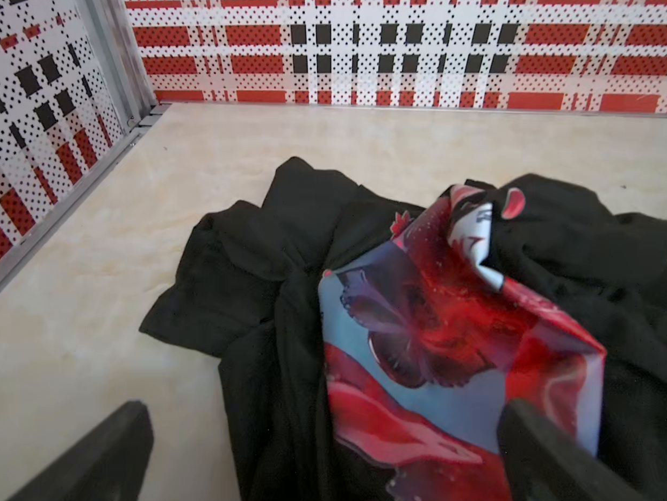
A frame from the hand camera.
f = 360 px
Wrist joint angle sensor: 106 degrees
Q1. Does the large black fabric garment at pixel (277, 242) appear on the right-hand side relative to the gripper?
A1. no

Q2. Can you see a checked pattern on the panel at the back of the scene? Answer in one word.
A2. Yes

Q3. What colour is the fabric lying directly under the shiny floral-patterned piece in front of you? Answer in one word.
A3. Black

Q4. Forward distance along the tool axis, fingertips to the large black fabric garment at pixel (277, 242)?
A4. 12.7 centimeters

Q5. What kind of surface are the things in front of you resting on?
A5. They are resting on a smooth, cream-coloured surface.

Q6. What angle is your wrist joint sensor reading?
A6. My wrist joint sensor reads 106 degrees.

